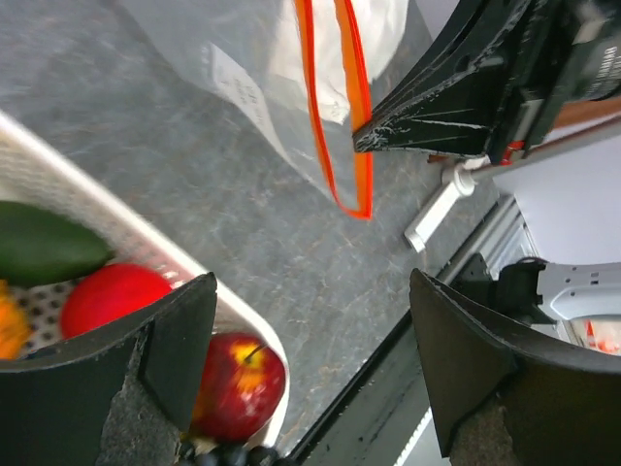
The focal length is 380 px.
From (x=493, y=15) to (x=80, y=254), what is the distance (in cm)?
29.3

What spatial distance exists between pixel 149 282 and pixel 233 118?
22.0 cm

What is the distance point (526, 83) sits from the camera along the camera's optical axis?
0.19m

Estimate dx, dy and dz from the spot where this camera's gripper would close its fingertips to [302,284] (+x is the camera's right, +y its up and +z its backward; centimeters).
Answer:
(-1.5, -4.1, -29.8)

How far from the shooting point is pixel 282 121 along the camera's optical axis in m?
0.46

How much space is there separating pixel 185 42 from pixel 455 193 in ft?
1.50

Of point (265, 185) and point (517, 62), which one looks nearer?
point (517, 62)

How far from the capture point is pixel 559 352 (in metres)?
0.07

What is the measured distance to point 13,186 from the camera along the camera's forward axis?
28.3 centimetres

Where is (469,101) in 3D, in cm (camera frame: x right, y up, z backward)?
(8.6, 7.5, -21.3)

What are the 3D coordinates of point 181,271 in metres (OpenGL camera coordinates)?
(-0.102, -0.028, -0.288)

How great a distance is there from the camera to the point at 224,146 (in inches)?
16.18

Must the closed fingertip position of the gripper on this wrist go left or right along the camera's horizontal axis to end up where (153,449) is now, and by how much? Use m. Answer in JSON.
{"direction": "left", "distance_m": 0.038}

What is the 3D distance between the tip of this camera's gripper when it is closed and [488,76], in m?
0.14

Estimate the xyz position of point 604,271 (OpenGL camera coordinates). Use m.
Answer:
(0.347, -0.044, -0.452)

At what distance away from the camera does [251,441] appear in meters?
0.28

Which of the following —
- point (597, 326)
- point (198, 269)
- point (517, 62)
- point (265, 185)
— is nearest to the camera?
point (517, 62)

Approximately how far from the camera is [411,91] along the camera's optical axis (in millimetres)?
213

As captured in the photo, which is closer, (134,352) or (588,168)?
(134,352)

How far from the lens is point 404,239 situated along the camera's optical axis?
0.57 metres

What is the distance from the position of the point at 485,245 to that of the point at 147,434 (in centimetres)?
70.8

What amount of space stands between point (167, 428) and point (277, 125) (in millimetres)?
401

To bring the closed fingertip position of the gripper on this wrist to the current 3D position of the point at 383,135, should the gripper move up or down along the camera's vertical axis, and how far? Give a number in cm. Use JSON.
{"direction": "up", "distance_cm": 7.9}

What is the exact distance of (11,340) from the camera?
22.3 centimetres

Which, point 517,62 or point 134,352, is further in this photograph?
point 517,62

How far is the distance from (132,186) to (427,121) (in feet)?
0.88

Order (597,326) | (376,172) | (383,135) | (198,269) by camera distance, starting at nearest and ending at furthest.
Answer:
(383,135) → (198,269) → (376,172) → (597,326)
